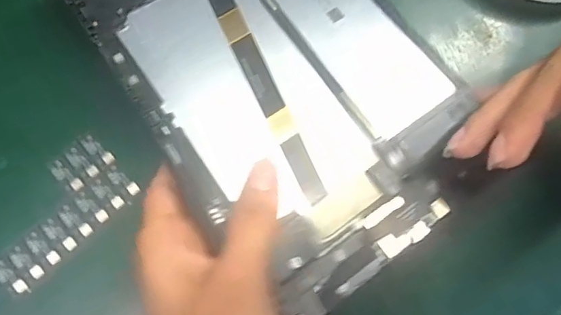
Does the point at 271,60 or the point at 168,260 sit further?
the point at 271,60

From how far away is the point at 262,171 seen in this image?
240 millimetres

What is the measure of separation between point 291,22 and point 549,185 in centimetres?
18.3

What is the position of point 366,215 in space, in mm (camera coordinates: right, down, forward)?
(40, 26, 246)

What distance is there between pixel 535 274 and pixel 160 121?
0.758 feet

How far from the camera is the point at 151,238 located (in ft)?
0.773

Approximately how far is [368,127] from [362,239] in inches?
2.21

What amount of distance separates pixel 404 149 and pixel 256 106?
7.7 centimetres

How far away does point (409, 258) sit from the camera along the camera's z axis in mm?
317

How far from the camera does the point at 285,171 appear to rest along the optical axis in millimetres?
251

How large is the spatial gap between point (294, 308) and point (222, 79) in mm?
116

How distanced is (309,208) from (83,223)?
14.7 cm

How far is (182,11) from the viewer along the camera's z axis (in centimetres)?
27.4

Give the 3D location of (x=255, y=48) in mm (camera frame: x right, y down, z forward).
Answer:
(-14, -59, 270)

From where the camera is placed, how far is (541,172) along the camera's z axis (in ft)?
1.028

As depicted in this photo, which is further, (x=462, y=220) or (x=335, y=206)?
(x=462, y=220)

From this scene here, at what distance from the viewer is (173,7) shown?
275 millimetres

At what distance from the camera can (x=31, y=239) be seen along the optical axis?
31.0 centimetres

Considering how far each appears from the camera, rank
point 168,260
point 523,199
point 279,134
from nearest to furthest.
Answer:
point 168,260, point 279,134, point 523,199

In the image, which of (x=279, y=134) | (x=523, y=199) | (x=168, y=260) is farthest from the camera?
(x=523, y=199)

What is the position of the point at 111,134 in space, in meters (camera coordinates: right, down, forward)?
(-0.106, -0.015, 0.317)

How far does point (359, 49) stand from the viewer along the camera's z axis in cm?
27.7

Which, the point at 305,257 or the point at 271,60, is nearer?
the point at 305,257
